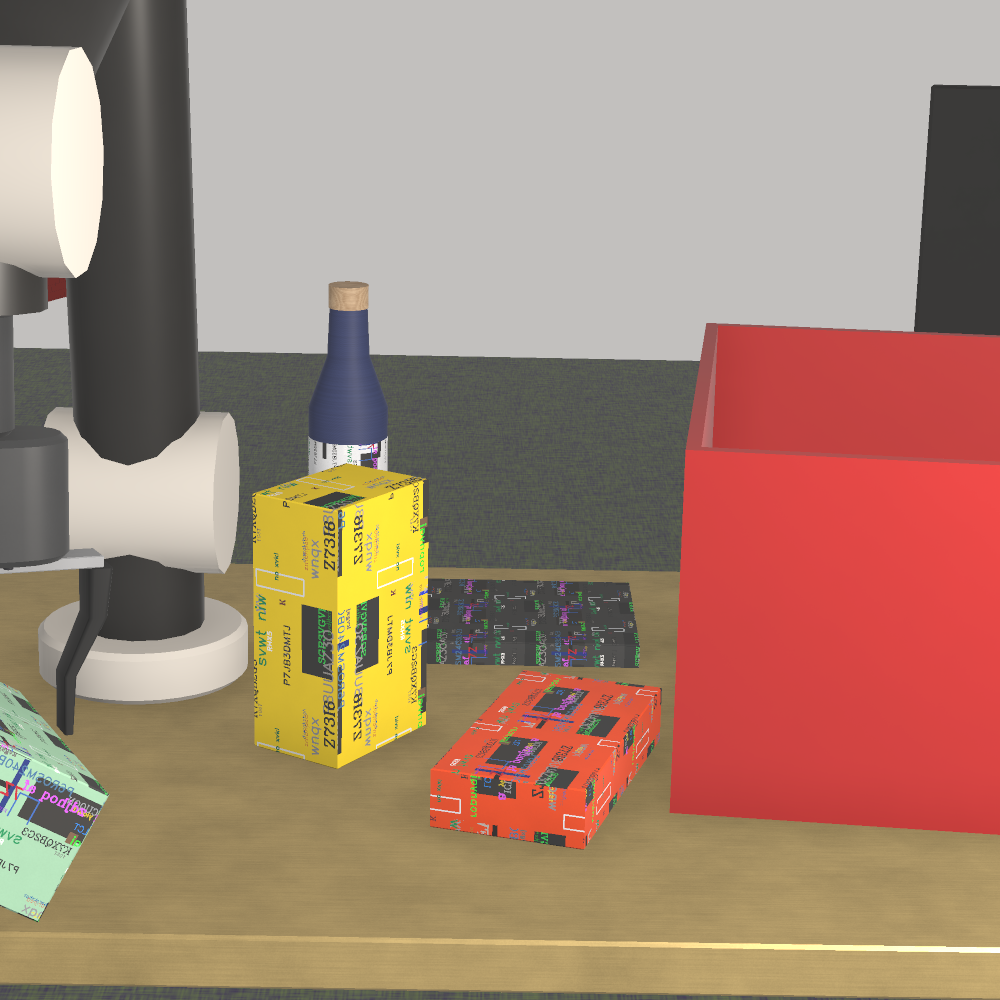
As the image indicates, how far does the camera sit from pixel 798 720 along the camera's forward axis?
130.6 centimetres

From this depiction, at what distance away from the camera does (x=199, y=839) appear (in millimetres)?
1280

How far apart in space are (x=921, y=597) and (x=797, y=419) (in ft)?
1.24

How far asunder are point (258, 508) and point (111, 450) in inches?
5.58

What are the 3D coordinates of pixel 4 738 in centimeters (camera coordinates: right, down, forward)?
(-22.7, 10.9, 103.6)

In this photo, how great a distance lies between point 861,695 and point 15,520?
1.645ft

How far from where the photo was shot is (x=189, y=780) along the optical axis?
1.36m

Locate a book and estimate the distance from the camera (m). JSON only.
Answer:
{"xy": [531, 623], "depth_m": 1.608}

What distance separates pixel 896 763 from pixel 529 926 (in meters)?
0.26

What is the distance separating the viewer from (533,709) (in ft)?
4.55

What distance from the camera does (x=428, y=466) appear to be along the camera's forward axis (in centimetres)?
499.5

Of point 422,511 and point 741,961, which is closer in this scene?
point 741,961

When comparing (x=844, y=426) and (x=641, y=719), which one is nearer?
(x=641, y=719)

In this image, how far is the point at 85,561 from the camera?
3.638 feet

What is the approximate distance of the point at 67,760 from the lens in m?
1.07

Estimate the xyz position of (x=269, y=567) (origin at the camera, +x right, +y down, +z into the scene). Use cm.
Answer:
(-14.0, 4.1, 137.9)

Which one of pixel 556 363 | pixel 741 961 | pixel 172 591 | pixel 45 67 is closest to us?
pixel 45 67

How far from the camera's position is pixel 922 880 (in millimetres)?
1247
